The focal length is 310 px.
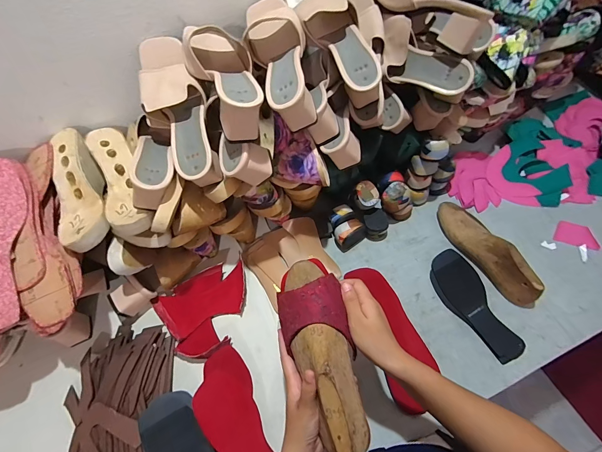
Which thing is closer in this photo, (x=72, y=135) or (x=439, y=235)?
(x=72, y=135)

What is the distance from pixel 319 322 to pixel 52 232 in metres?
0.47

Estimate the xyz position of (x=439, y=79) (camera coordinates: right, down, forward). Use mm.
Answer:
(231, -242, 519)

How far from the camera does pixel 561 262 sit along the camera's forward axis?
0.61 meters

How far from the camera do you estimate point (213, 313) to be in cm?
59.6

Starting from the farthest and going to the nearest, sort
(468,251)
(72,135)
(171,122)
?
(468,251) > (72,135) > (171,122)

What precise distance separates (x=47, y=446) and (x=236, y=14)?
0.78m

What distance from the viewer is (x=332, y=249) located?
2.166 ft

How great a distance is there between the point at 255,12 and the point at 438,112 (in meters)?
0.36

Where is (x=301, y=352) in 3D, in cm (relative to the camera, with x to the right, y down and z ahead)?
(0.1, 15.6, 37.4)

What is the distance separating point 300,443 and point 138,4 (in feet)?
2.08

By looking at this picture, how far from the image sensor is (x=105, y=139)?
55.7cm

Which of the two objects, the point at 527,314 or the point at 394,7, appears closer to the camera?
the point at 394,7

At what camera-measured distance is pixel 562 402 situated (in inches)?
44.59

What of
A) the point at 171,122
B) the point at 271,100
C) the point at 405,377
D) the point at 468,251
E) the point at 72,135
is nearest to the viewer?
the point at 405,377

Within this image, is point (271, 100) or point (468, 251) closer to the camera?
point (271, 100)

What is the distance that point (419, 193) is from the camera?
0.66 metres

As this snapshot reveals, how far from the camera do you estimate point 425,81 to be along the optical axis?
0.52m

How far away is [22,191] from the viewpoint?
497mm

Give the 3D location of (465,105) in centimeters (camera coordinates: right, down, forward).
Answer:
(33.0, -23.9, 62.4)

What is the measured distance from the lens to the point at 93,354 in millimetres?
554

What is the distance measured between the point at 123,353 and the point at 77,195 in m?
0.28

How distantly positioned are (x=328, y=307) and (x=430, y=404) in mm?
163
